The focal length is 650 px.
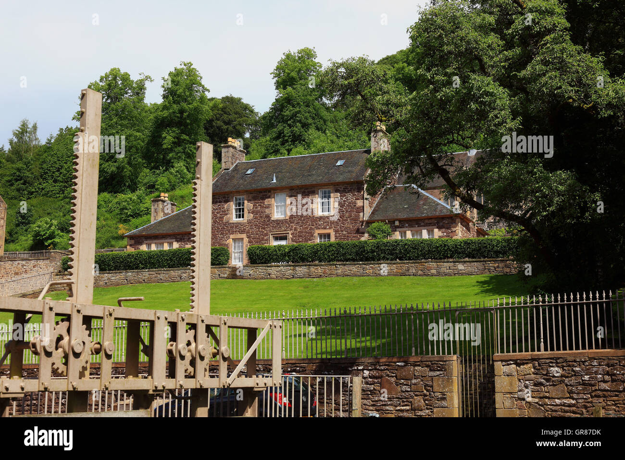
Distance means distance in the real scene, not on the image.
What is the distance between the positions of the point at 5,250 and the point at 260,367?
50.1m

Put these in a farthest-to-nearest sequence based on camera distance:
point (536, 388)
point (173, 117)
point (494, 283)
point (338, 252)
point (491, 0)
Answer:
point (173, 117)
point (338, 252)
point (494, 283)
point (491, 0)
point (536, 388)

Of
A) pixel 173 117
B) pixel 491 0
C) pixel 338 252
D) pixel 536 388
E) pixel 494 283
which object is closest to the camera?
pixel 536 388

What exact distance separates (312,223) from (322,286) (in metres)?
10.5

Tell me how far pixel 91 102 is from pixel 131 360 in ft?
9.04

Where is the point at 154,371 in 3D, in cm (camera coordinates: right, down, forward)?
(-163, 146, 675)

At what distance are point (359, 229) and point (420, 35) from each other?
2237 cm

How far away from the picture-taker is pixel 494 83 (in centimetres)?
1889

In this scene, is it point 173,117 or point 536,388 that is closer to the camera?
point 536,388

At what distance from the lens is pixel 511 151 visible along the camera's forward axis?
766 inches

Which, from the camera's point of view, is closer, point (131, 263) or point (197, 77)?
point (131, 263)

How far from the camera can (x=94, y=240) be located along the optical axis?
6.46 metres

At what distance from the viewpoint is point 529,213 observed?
21688 mm

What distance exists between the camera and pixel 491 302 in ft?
76.6

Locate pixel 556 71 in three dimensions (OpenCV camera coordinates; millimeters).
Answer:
(6611, -4271, 17703)

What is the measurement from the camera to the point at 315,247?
38156mm

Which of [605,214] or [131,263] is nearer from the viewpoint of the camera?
[605,214]

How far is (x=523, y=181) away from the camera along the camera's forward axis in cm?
1770

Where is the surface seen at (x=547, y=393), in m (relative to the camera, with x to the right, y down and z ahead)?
(5.48, 3.82, 15.28)

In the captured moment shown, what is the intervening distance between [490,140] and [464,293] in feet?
29.4

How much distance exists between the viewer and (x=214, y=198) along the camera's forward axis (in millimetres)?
46969

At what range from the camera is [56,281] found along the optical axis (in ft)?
20.5

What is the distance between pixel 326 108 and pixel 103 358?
7184 centimetres
